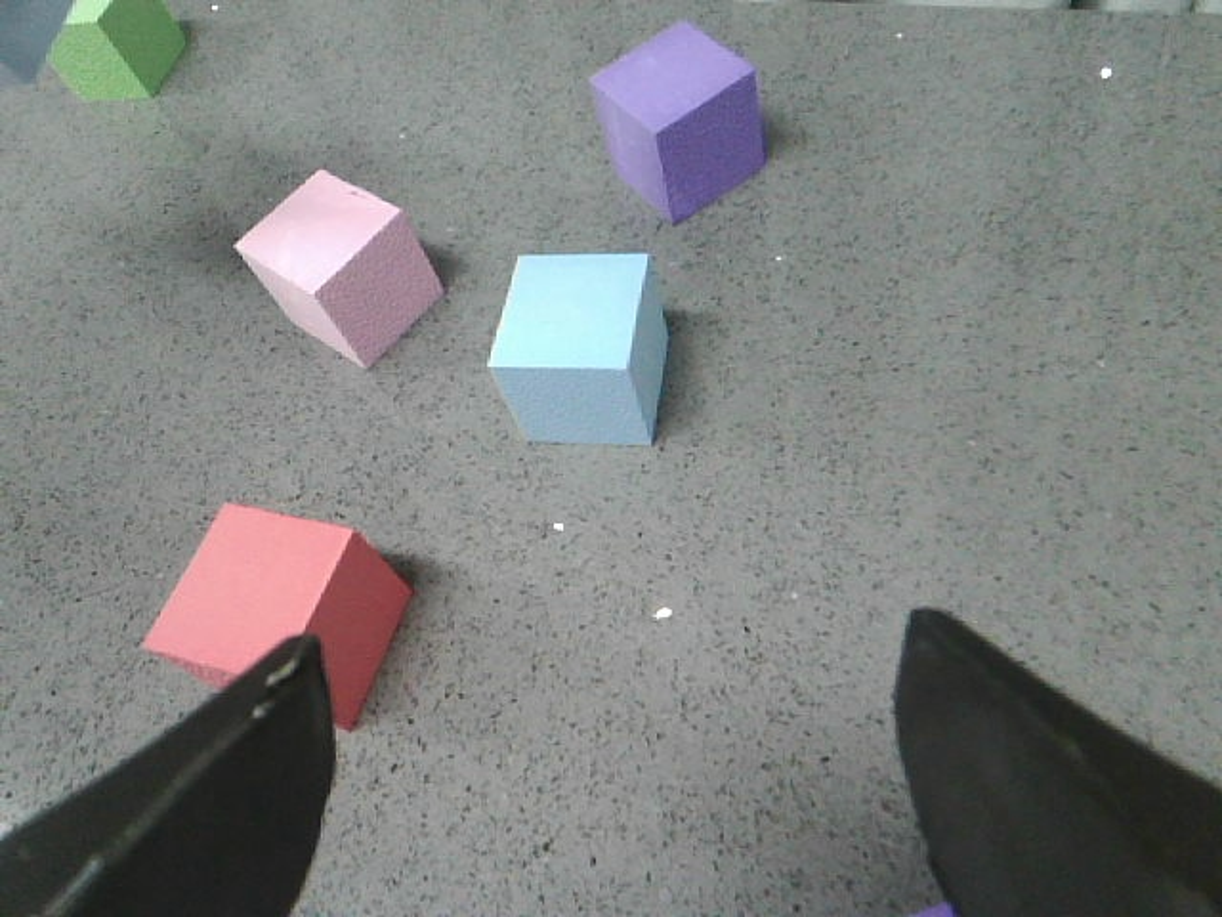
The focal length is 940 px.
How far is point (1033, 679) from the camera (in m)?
0.096
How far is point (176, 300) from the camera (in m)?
0.535
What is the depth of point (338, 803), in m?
0.361
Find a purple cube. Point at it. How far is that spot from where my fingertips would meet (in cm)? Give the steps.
Where the fingertips would meet: pixel (629, 694), depth ~ 11.7 cm
Purple cube: pixel (676, 104), depth ~ 44.7 cm
Forward = object depth - fingertip depth = 44.7 - 11.7 = 33.0 cm
Right of the fingertips ~ 3.1 cm
Down from the fingertips ~ -18.9 cm
Distance = sqrt(forward**2 + right**2 + down**2) = sqrt(33.0**2 + 3.1**2 + (-18.9)**2) = 38.2 cm
